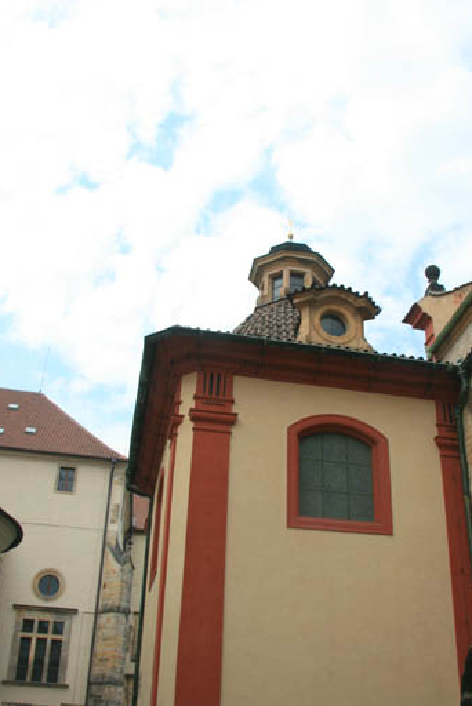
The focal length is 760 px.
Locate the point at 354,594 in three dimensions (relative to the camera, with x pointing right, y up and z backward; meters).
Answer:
(1.74, -3.56, -11.03)

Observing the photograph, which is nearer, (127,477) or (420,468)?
(420,468)

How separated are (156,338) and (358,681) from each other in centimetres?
602

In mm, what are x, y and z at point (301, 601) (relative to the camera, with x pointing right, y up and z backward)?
(946, -3597, -10841)

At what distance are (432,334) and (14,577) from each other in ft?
74.5

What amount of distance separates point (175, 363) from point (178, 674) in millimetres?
4883

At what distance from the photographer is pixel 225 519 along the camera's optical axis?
11.1 m

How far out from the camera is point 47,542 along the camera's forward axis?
3439 cm

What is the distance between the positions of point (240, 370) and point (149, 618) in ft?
17.8

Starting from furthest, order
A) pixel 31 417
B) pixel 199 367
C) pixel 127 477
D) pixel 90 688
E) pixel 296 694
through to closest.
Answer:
pixel 31 417, pixel 90 688, pixel 127 477, pixel 199 367, pixel 296 694

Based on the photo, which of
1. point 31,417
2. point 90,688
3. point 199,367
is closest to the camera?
point 199,367

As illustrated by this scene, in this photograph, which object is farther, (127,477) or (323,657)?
(127,477)

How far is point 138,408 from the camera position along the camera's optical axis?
14.3m

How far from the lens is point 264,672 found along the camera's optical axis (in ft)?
33.7

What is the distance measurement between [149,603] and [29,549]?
2117cm

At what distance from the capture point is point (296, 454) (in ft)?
39.6

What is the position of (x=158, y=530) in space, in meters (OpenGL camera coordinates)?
(-1.55, -3.52, -15.06)

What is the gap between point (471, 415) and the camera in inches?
510

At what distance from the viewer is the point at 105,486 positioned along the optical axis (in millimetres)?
36361

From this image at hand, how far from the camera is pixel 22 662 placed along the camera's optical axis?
3184 centimetres

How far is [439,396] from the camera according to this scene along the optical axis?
13.3m

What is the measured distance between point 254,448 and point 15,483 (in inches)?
1045

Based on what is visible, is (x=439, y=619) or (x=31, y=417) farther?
(x=31, y=417)
